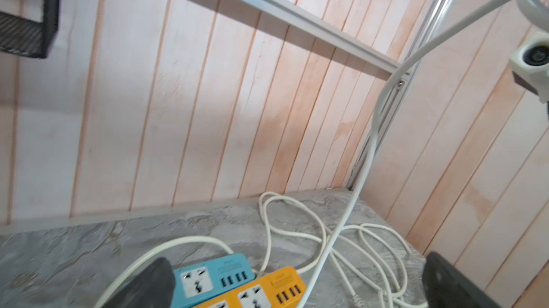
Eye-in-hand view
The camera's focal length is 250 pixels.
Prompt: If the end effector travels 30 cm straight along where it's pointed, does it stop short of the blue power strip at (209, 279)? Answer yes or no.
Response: no

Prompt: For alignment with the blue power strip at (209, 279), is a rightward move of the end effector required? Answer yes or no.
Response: no

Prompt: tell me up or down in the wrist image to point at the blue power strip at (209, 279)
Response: down

